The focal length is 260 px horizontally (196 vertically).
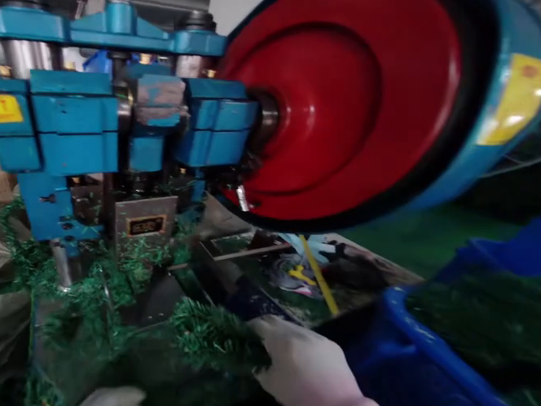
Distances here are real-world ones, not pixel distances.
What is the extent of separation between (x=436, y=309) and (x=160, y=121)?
0.59 metres

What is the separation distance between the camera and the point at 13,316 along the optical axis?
1.578 ft

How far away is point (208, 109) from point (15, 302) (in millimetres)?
741

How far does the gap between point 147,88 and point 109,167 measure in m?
0.09

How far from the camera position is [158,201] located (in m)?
0.26

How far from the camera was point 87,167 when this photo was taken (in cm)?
16.6

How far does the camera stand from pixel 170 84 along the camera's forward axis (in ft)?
0.58

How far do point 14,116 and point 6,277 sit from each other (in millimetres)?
617

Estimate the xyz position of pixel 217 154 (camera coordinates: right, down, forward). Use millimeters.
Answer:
(-46, -61, 247)

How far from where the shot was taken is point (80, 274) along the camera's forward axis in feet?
1.30

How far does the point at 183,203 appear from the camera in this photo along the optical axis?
1.104 feet

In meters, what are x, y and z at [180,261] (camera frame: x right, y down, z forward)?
(-0.183, 0.174, 0.548)

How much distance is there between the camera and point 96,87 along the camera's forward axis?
0.505 ft

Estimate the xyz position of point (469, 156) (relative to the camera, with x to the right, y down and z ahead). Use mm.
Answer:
(121, -43, 243)

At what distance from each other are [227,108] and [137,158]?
10.1 cm

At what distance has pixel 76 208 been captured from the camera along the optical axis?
24.0 centimetres

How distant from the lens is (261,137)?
282 mm
